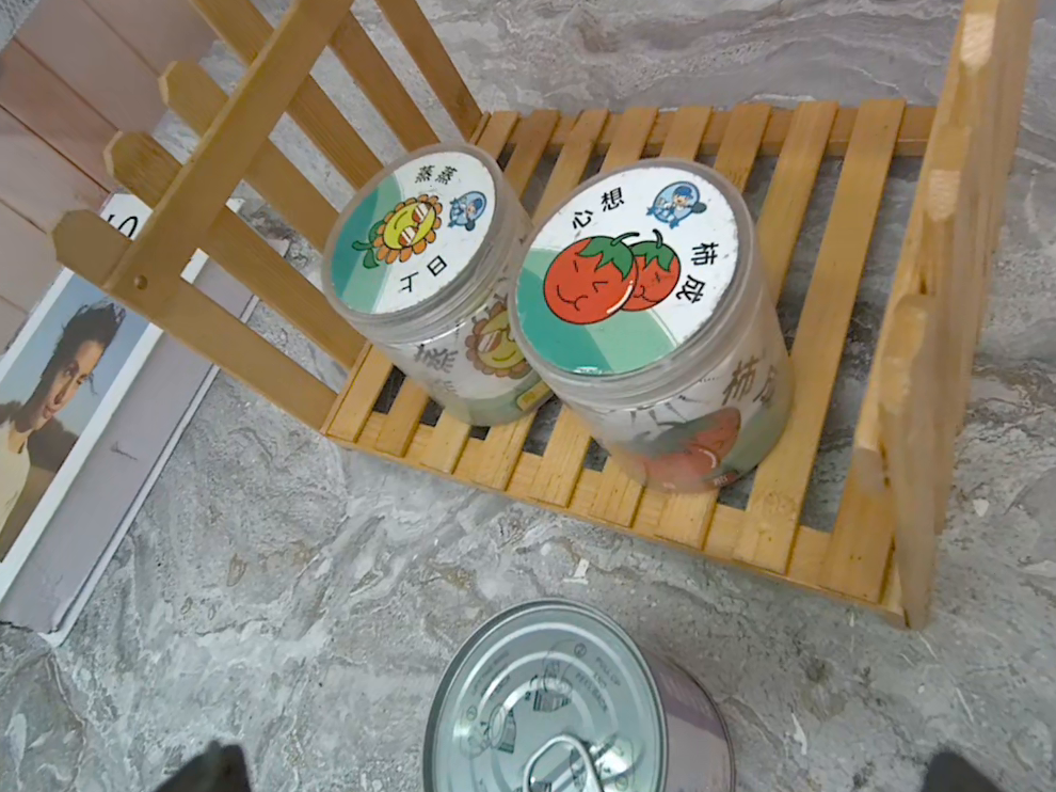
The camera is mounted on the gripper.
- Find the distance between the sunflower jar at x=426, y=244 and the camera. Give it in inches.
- Roughly 10.8 inches.
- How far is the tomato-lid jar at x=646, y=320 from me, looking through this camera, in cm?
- Roughly 21.7 centimetres.
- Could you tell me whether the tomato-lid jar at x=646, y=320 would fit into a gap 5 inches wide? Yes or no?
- Yes.
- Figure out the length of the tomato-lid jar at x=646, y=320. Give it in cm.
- Roughly 11.0 centimetres.
